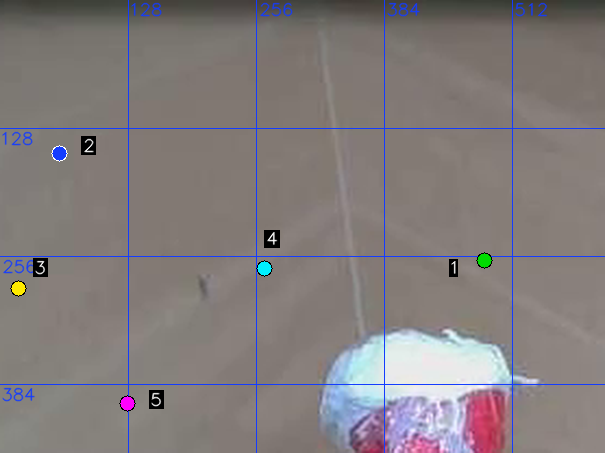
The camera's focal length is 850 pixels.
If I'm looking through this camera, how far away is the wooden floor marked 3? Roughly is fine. about 34 cm
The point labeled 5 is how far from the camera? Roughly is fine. about 30 cm
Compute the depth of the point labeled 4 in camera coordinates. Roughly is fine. about 36 cm
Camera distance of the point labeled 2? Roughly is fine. about 42 cm
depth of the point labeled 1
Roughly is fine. about 37 cm
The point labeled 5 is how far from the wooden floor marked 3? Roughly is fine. about 8 cm
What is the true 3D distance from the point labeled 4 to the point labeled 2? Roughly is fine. about 12 cm
